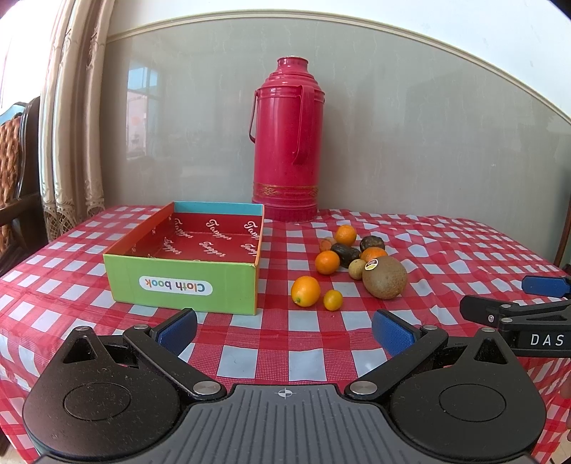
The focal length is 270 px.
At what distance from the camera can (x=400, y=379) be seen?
0.063 m

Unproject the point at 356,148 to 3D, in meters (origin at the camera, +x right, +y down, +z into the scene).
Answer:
(0.188, -0.256, 0.649)

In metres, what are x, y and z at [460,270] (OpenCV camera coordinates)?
(0.295, 0.040, 0.376)

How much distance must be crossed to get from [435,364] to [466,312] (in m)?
0.107

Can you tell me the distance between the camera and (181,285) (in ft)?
0.799

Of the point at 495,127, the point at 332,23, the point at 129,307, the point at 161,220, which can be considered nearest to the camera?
the point at 129,307

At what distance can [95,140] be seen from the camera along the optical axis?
1.844 feet

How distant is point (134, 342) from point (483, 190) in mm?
950

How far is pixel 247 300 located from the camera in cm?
25.4

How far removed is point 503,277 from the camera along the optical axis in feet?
1.137

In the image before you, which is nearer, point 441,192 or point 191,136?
point 191,136

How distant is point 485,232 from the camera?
58.7cm

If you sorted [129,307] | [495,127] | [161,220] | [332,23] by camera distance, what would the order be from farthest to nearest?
[495,127], [332,23], [161,220], [129,307]

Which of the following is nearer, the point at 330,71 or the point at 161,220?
the point at 161,220

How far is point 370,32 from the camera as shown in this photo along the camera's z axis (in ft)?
1.718

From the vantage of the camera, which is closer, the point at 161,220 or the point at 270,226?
the point at 161,220

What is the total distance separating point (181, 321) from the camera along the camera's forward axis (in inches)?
4.44

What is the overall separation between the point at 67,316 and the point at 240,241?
0.292m

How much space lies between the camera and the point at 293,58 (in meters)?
0.464

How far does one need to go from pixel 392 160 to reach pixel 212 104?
0.501 m

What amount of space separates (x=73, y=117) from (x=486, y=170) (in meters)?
1.246

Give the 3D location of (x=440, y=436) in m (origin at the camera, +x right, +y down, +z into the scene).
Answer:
(0.033, 0.040, 0.038)

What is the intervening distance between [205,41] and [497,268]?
2.835 feet
